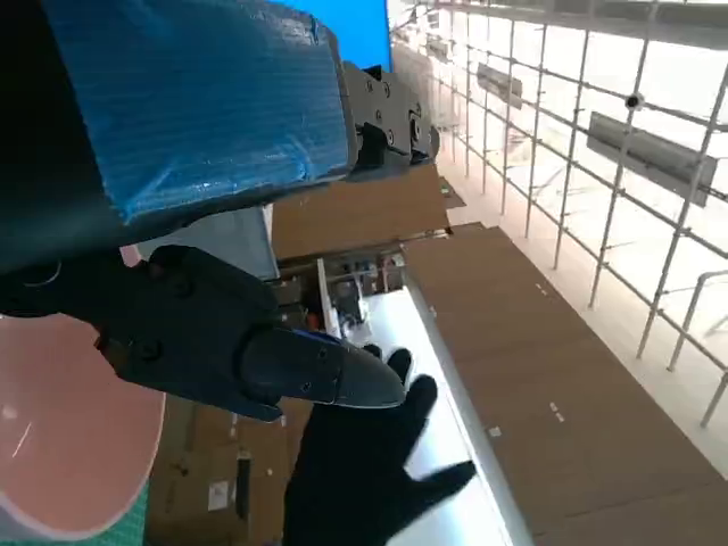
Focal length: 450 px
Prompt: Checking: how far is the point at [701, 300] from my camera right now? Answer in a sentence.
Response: The distance between the lens and the point at [701, 300] is 2.97 meters.

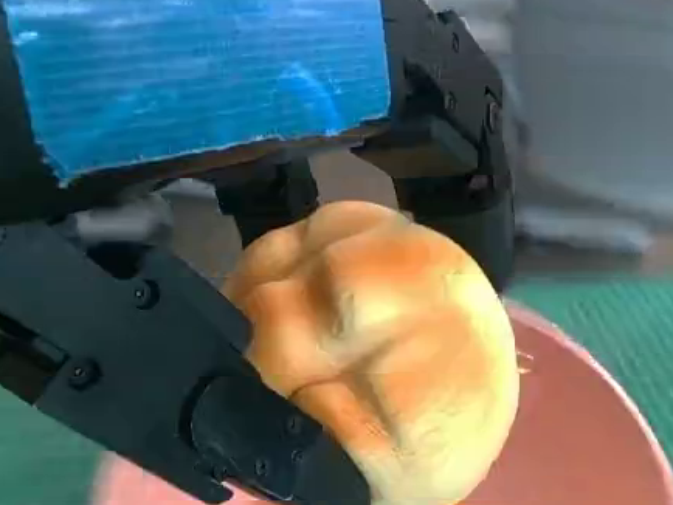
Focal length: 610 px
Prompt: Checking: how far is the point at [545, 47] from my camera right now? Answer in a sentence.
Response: The distance between the lens and the point at [545, 47] is 0.93 meters.

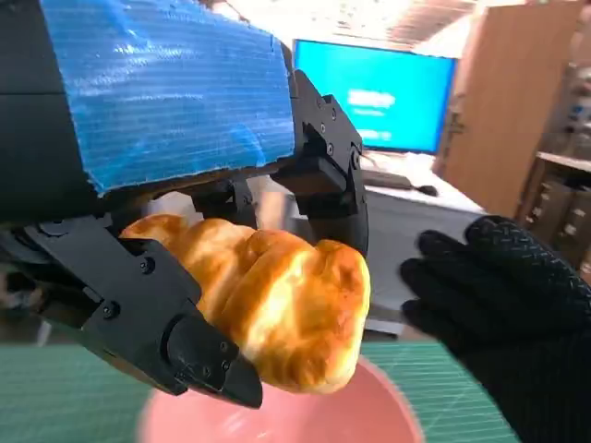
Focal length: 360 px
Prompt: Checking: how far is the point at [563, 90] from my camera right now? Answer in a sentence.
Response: The distance between the lens and the point at [563, 90] is 2.79 meters.

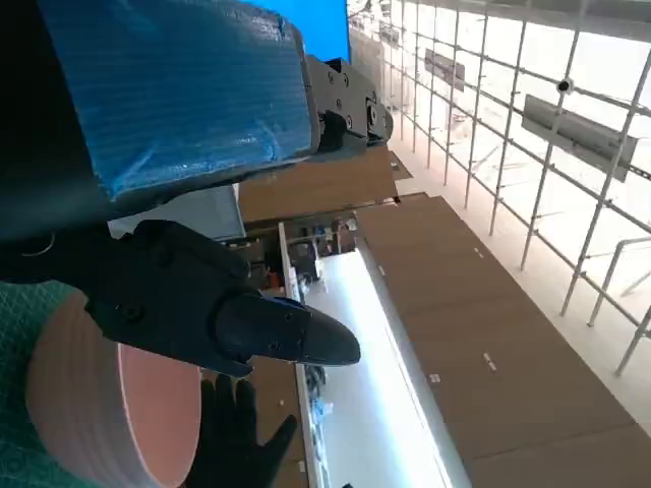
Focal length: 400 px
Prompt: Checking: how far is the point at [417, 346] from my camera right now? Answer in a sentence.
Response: The distance between the lens and the point at [417, 346] is 2.68 meters.

